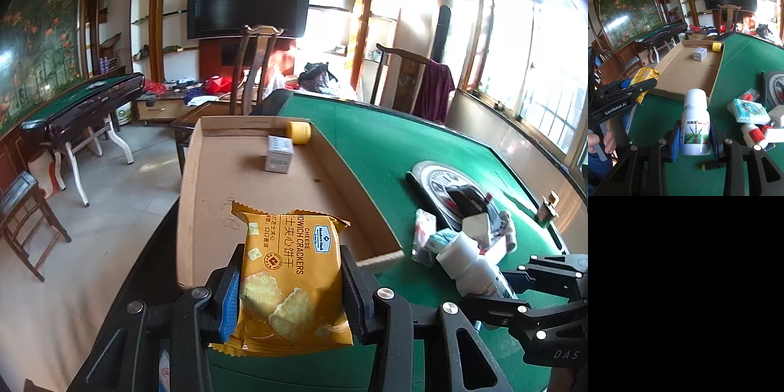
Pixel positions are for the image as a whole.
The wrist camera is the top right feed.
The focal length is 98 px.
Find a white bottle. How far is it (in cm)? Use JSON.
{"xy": [695, 124], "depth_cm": 9.6}
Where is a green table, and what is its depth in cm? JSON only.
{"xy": [743, 56], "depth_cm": 34.4}
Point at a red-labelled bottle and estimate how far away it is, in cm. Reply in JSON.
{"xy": [755, 135], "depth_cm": 12.9}
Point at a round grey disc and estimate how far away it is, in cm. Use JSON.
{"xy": [774, 78], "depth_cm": 24.2}
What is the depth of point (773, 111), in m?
0.160
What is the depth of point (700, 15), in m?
2.046
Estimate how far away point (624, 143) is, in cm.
18.5
